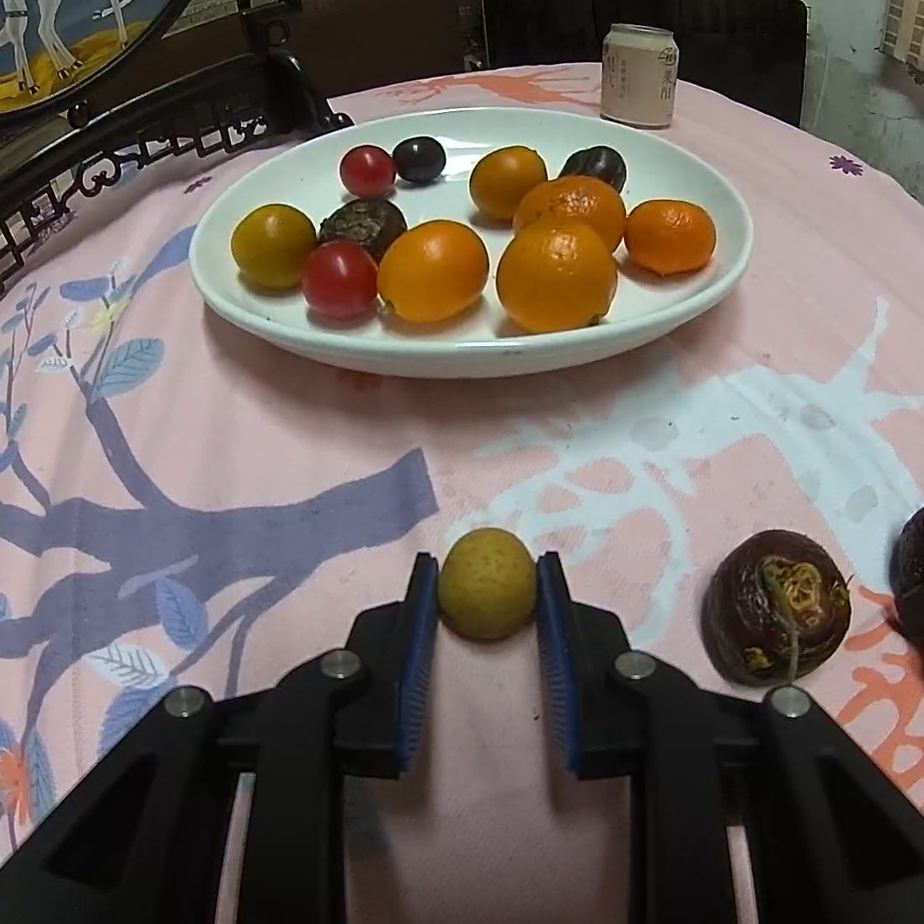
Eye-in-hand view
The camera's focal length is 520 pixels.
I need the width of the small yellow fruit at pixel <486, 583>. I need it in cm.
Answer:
2.2cm.
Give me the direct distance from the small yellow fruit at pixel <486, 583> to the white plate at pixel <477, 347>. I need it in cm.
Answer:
6.0cm.
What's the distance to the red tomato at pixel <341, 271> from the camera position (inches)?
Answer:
6.7in.
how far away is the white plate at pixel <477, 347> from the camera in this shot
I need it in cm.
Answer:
13.3cm.
